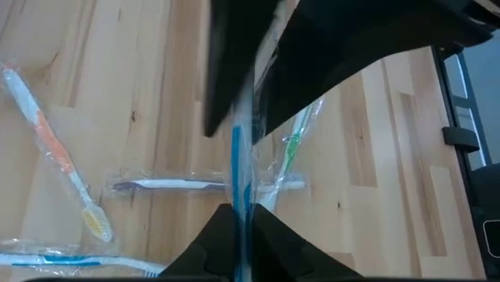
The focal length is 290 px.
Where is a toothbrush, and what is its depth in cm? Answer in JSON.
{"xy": [94, 216], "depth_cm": 24.1}
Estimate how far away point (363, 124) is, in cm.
35.4
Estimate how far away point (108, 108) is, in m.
0.271
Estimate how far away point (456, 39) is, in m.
0.075
